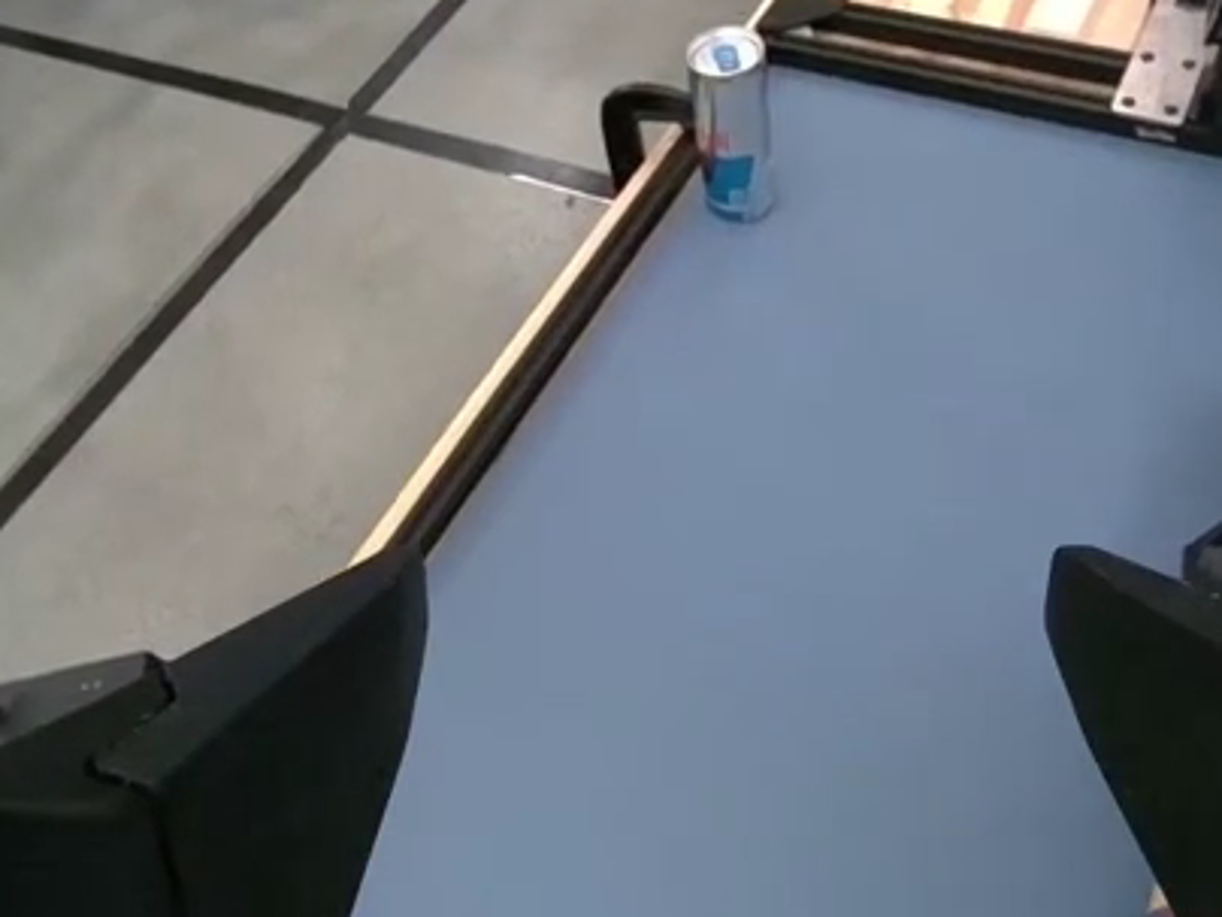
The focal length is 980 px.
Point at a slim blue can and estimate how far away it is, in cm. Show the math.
Position in the image: (730, 49)
Edge pixels: (725, 28), (736, 218)
Span in pixels = sqrt((736 - 725)^2 + (218 - 28)^2) = 190 px
Physical span ≈ 13.8 cm
Distance = focal length * physical span / span in pixels = 980 * 13.8 / 190 = 71.2 cm
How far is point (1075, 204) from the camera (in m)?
0.708
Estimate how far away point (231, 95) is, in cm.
251.6
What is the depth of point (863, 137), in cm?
78.3
